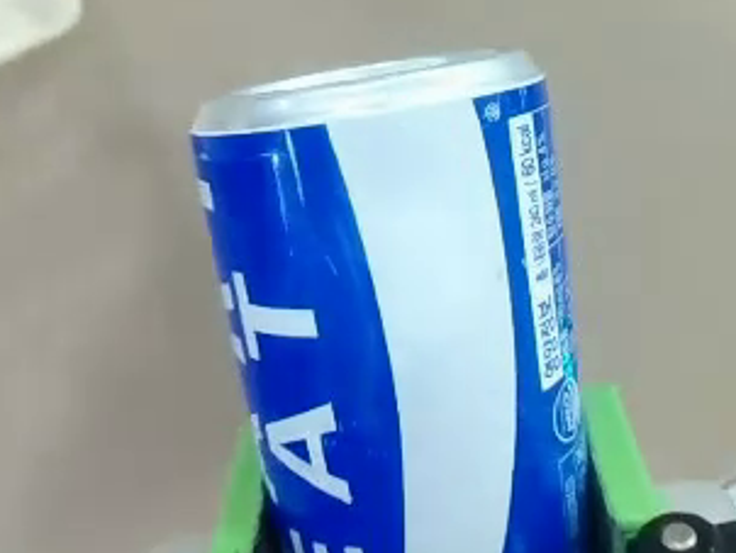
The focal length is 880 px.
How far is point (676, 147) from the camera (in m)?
0.446
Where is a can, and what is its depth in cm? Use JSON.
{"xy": [383, 276], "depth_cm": 10.6}
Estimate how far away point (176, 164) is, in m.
0.365
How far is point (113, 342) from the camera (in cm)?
35.4
